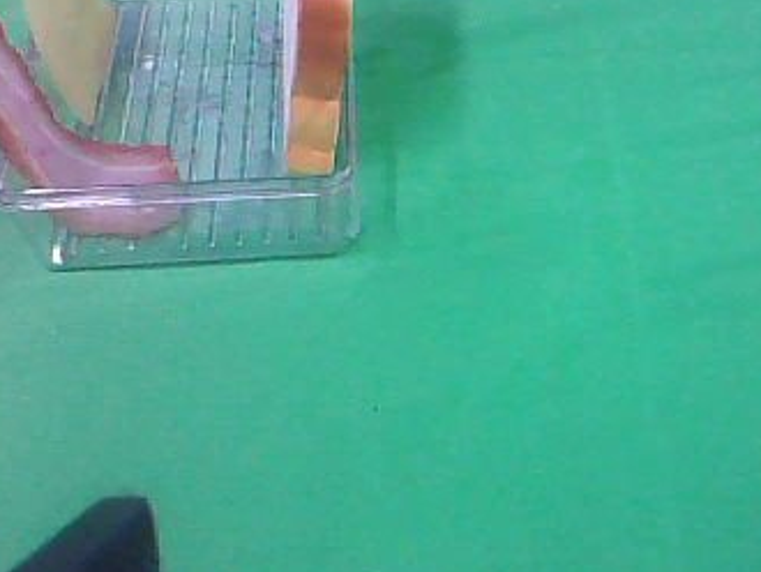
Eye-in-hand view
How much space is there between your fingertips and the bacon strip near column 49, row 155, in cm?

approximately 37.9 centimetres

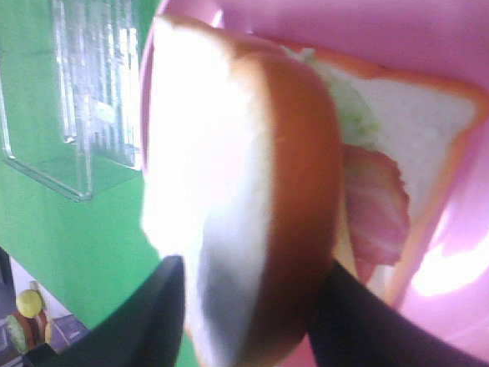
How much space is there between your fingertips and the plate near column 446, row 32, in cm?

approximately 11.0 centimetres

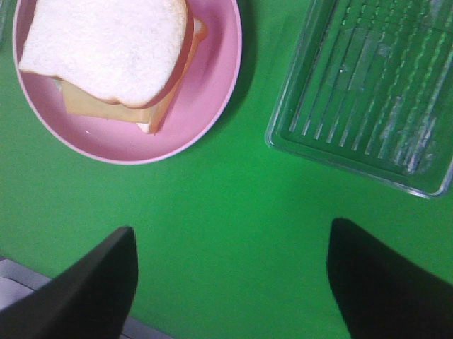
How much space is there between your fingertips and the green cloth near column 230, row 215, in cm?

approximately 21.4 centimetres

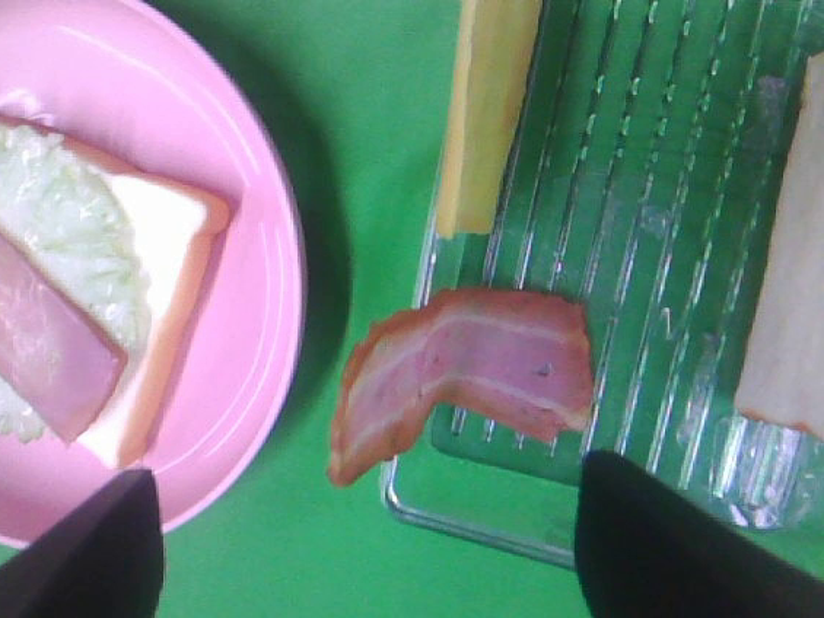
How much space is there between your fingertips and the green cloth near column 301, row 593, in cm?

approximately 18.8 centimetres

